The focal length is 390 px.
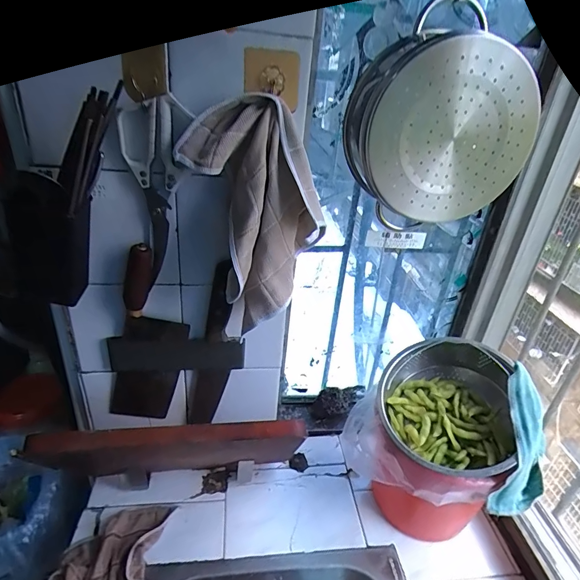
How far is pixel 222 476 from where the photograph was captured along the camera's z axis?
0.703m

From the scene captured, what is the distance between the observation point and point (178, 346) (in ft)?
1.915

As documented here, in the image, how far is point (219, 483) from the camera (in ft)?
2.267

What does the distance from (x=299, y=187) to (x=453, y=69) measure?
25.1 centimetres

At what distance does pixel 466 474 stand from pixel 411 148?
17.16 inches

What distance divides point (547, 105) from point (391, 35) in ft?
0.837

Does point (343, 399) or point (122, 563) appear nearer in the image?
point (122, 563)

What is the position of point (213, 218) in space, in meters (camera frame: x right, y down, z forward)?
(-0.096, -0.089, 0.492)

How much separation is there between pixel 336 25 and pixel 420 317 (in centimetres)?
52.5

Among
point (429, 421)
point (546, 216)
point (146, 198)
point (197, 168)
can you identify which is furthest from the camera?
point (546, 216)

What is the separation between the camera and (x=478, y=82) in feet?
1.623

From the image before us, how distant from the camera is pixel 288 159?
1.480 ft

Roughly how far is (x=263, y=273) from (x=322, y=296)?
0.924 feet

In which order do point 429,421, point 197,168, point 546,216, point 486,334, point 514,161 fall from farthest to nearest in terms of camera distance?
point 486,334 > point 546,216 > point 429,421 > point 514,161 > point 197,168

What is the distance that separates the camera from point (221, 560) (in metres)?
0.586

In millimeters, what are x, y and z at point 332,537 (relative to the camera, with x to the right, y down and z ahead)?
(67, 392, 624)

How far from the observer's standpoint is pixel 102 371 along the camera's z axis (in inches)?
23.25

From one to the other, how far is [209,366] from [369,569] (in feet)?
1.268

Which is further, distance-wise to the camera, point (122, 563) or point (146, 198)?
point (122, 563)

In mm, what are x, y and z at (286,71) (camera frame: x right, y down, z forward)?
(-4, -249, 448)

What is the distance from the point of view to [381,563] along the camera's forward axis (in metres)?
0.596

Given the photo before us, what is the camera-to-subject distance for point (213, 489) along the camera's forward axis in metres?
0.681

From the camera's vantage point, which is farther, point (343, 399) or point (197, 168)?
point (343, 399)
